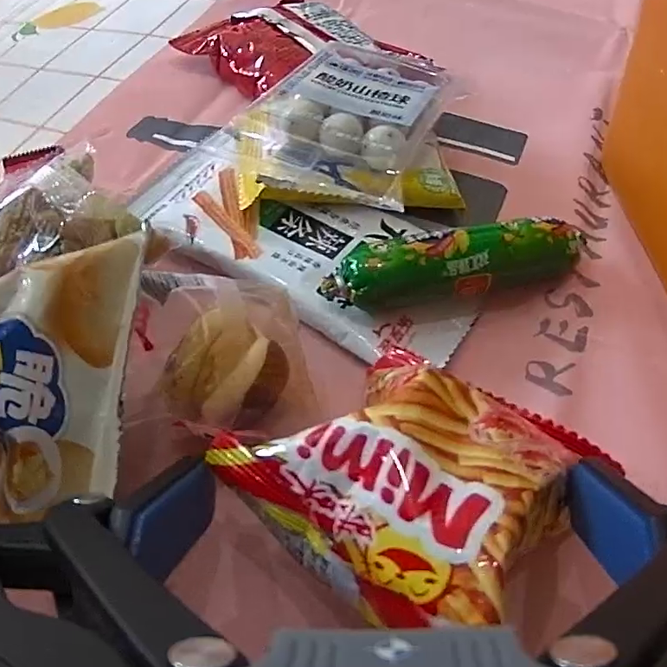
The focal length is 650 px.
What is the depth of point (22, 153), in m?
0.251
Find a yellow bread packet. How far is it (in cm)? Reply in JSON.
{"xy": [36, 342], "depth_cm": 13.4}
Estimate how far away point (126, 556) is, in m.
0.074
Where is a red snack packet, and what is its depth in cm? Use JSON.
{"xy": [415, 497], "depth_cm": 12.8}
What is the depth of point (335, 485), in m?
0.134
